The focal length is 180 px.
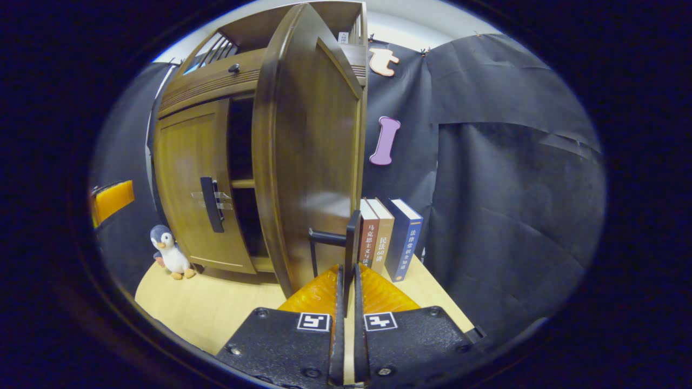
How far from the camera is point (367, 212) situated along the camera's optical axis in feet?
1.598

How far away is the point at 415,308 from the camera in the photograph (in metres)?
0.068

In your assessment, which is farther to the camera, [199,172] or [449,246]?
[449,246]

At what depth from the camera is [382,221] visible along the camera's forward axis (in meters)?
0.440

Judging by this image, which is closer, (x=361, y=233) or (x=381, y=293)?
(x=381, y=293)

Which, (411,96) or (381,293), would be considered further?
(411,96)

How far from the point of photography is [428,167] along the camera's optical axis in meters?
1.061

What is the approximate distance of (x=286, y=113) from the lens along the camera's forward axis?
9.7 cm

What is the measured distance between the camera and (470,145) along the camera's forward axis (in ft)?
2.123

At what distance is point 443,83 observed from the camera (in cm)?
70.1

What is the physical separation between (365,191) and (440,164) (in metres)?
0.539

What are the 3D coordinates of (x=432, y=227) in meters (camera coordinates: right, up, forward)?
(0.613, -0.232, 1.125)

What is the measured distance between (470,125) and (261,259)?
1079 millimetres

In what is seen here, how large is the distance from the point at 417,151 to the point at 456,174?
318 mm

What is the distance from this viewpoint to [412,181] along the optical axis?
3.618 ft

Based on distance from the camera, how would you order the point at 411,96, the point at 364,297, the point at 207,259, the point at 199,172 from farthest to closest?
the point at 411,96
the point at 207,259
the point at 199,172
the point at 364,297

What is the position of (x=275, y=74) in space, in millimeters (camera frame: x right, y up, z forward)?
(-45, 90, 76)

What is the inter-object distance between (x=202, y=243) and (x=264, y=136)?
48.3cm

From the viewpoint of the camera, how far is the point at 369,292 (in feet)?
0.305

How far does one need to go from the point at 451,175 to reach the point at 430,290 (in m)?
0.724

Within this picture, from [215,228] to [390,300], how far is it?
38.8 centimetres

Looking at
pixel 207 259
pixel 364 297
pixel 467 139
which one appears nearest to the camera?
pixel 364 297

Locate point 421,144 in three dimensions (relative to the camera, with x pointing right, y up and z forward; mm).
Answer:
(491, 402, 1010)
